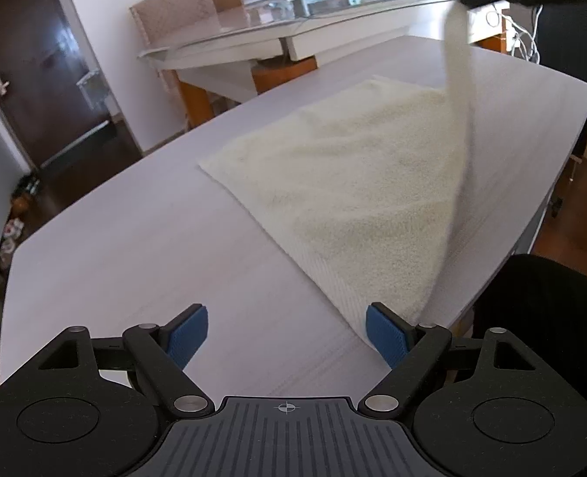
Measured in 3D, the distance from the pale table at 133,240 to the cream towel at 342,179 is 0.19 m.
The spot at 227,82 sits 0.62 m from the camera.
The pale table at 133,240 lies at roughly 0.27 m from the camera.
The distance from the camera to the cream towel at 342,179 comes out to 0.26 m.
From the viewpoint of this photo, the spot at 267,312 is 0.19 m away.
The vector from the spot at 182,4 to the spot at 401,471 has a length of 1.88 m.
As for the spot at 401,471 and the spot at 463,189, the farther away is the spot at 463,189.
In the real scene, the spot at 429,261 and the spot at 463,189 are separated by 0.08 m, point to point.
